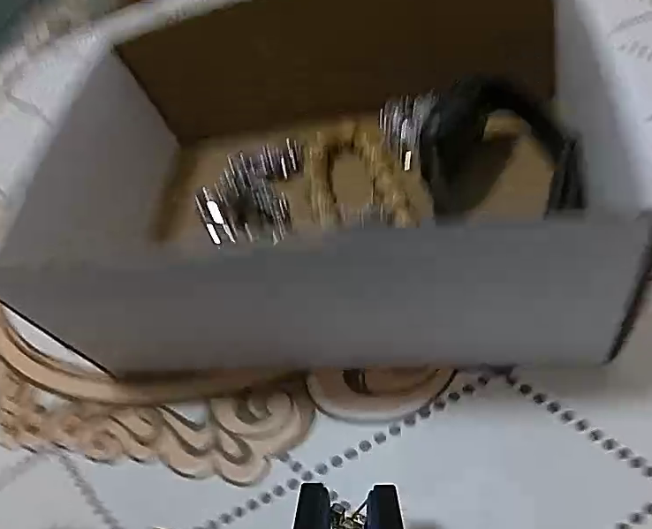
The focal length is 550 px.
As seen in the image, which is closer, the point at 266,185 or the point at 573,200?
the point at 573,200

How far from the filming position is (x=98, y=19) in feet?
1.78

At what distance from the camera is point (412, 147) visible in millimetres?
199

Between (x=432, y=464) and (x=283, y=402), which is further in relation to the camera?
(x=283, y=402)

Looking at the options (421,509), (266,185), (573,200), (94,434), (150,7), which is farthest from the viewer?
(150,7)

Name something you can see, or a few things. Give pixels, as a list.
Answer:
- small gold earring (346, 519)

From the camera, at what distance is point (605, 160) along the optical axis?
12.5cm

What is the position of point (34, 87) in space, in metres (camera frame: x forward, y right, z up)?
(0.372, -0.228, 0.149)

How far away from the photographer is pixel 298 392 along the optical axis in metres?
0.16

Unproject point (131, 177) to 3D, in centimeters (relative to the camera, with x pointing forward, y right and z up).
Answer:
(21.2, -7.9, 3.8)

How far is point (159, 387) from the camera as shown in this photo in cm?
18.0

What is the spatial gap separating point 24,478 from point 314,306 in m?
0.14

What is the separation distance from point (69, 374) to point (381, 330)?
0.13 metres

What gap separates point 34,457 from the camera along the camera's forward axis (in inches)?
7.15

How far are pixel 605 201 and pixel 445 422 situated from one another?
2.98 inches

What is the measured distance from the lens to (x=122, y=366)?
18.2 cm

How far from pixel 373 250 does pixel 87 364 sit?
142 millimetres

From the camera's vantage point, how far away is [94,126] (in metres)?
0.19
